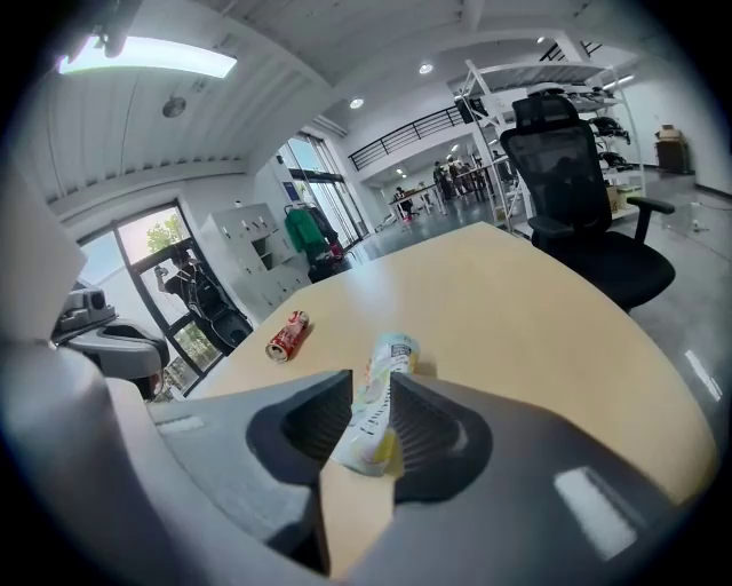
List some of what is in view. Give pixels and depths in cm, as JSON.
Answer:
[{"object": "can", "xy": [392, 353], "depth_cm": 17.3}]

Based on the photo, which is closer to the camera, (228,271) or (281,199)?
(228,271)

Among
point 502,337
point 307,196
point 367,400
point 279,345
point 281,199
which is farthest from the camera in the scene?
point 307,196

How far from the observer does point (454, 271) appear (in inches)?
14.43

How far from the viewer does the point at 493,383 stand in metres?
0.14

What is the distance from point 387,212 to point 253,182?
416.9 centimetres

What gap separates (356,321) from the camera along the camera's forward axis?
1.241 ft

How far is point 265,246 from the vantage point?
2.01m

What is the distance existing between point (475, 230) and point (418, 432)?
24.52 inches

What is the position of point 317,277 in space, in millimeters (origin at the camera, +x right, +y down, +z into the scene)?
(-1024, -206, 3126)

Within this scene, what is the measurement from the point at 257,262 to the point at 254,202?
1.33 m

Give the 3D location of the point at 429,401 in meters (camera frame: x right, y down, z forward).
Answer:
(0.028, 0.054, 0.072)

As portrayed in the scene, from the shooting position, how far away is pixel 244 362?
0.44 m

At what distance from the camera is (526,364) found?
0.13 meters

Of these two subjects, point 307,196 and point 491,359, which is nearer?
point 491,359

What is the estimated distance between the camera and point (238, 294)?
1798mm

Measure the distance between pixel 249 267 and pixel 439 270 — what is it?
2.01m

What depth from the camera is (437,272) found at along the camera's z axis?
40.1cm
